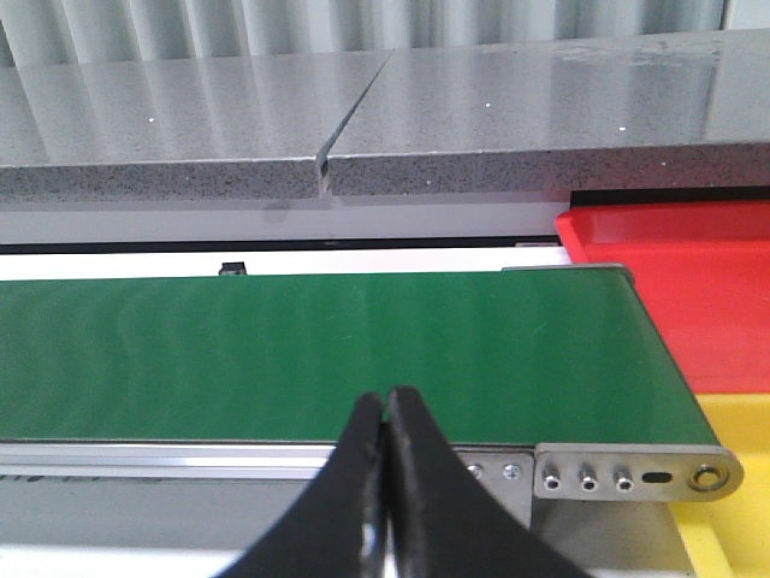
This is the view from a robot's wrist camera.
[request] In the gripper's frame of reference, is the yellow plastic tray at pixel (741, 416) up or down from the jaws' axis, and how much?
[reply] 0.111 meters down.
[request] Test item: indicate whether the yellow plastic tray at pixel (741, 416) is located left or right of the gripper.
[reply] Right.
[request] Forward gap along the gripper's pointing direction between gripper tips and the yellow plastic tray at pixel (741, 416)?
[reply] 0.175 meters.
